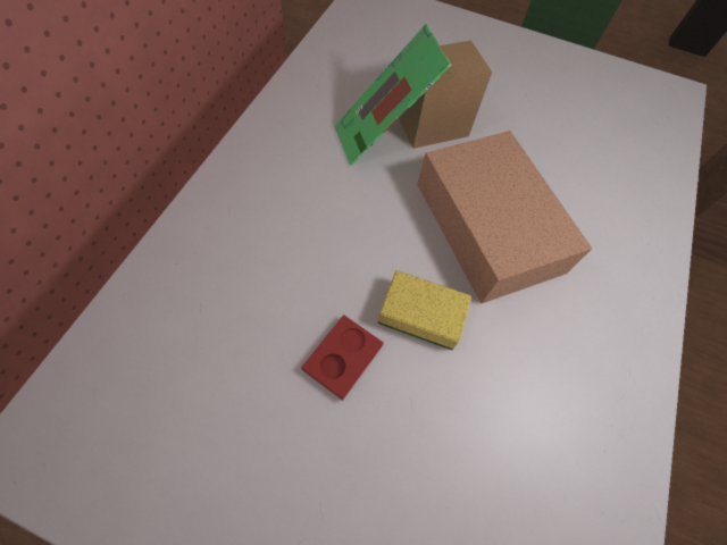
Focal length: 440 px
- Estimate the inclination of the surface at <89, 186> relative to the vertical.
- Approximately 0°.
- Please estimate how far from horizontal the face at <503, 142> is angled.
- Approximately 0°.
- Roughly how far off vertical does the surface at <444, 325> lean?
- Approximately 90°.
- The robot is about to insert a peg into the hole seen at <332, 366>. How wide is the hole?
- Approximately 3.1 cm.
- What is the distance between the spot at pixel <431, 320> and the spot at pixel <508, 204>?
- Approximately 18.4 cm.
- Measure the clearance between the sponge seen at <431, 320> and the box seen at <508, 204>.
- Approximately 2.2 cm.
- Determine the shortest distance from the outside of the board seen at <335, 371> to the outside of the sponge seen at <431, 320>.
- Approximately 2.0 cm.
